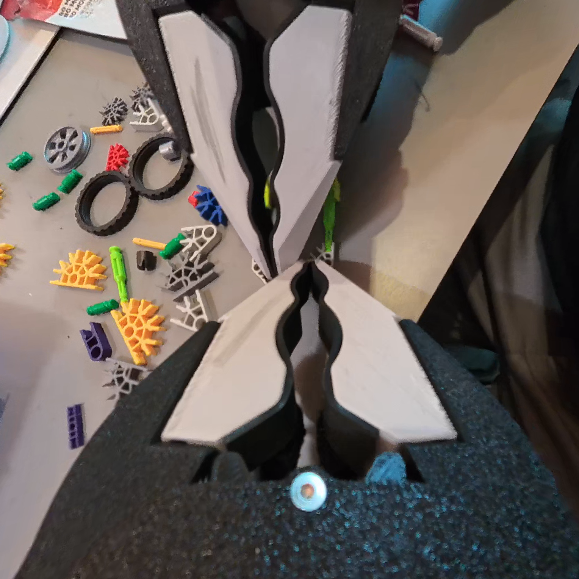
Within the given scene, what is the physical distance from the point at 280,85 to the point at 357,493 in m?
0.116

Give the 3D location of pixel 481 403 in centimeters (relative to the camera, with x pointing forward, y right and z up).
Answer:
(6.6, 4.5, -2.6)

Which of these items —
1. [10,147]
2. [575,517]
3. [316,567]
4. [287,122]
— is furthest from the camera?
[10,147]

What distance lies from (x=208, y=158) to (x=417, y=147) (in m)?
0.105

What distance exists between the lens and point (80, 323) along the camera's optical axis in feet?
0.649

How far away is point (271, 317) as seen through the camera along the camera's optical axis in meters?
0.098

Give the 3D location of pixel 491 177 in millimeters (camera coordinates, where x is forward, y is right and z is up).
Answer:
(139, 97, 53)

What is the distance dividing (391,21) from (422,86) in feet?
0.306

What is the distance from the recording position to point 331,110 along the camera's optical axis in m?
0.103

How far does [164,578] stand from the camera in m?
0.043

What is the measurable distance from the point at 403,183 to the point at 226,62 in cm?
9.5

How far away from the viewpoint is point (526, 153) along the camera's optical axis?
0.781ft

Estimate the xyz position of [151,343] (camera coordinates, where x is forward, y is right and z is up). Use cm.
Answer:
(17.0, -7.3, -2.9)

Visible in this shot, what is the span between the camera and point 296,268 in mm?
125

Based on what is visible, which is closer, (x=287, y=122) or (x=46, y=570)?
(x=46, y=570)

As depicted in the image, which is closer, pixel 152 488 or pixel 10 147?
pixel 152 488

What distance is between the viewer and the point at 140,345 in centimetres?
17.4

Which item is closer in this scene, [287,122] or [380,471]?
[380,471]

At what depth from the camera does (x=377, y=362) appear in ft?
0.259

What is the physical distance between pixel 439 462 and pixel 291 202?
101mm

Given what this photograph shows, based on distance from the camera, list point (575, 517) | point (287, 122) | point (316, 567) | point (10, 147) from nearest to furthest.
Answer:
point (316, 567)
point (287, 122)
point (575, 517)
point (10, 147)

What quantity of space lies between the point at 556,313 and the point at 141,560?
269mm

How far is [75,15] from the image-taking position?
271 millimetres
